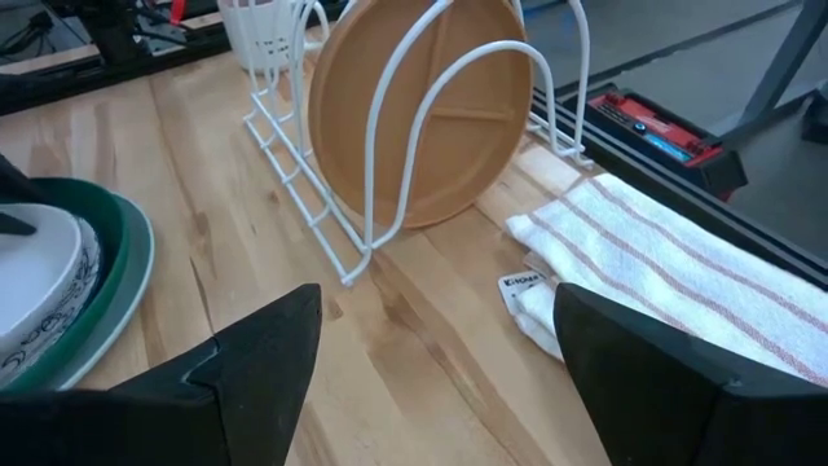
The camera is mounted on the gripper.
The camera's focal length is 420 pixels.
Are you pointing at the white rack at x=366, y=241 closely enough that the miss is under 40 millimetres?

nope

Are you pointing at the brown plate at x=475, y=121 closely enough that the miss is under 19 millimetres?

nope

Fingertips to the white plate at x=131, y=290, what's the distance?

296 millimetres

Along the approach vector, what's the offset from the TCP to the brown plate at x=475, y=121?

247 millimetres

What's the along-axis gap between the gripper tips and the white rack at x=366, y=241?

188 millimetres

